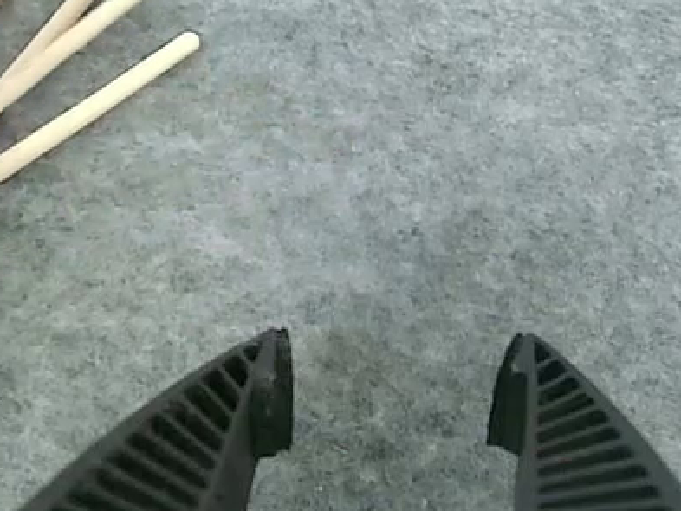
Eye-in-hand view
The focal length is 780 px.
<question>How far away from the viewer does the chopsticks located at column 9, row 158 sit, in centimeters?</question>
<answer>18.0 cm.</answer>
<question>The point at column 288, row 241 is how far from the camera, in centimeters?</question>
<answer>18.6 cm.</answer>
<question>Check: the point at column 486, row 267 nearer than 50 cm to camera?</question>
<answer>Yep.</answer>
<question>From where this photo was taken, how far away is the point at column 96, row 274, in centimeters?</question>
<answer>17.6 cm.</answer>
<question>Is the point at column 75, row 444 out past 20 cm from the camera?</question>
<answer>Nope.</answer>
